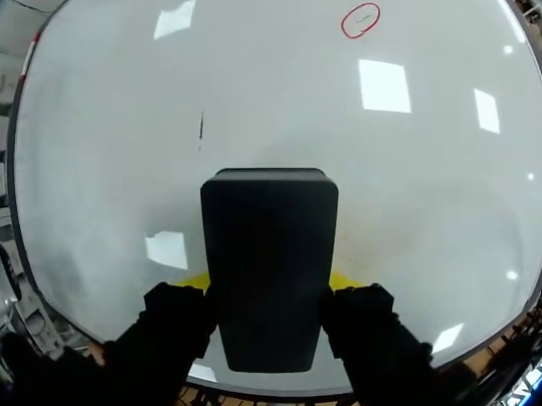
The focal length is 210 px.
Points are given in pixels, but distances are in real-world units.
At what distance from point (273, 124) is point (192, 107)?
0.050 metres

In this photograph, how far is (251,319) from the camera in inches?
3.52

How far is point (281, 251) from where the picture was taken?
0.261 feet

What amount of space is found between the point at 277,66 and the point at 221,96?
0.119ft

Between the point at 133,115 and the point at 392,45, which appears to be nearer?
the point at 392,45

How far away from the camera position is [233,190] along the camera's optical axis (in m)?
0.075

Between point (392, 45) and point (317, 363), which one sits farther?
point (317, 363)

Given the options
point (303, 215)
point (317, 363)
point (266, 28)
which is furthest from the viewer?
point (317, 363)

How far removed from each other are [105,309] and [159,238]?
140 mm

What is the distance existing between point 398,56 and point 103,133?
21.7 centimetres

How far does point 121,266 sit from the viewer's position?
0.448 feet

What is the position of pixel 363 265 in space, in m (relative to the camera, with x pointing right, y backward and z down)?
(0.056, -0.115, 0.038)

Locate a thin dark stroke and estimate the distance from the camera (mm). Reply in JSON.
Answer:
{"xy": [201, 127], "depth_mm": 112}

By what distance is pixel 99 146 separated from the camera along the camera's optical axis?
0.121 meters

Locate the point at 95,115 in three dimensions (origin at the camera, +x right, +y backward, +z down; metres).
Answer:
(-0.145, -0.118, -0.071)

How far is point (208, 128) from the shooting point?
11.1cm

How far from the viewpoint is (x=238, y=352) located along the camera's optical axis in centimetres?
9.3

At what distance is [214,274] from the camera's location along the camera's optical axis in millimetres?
81
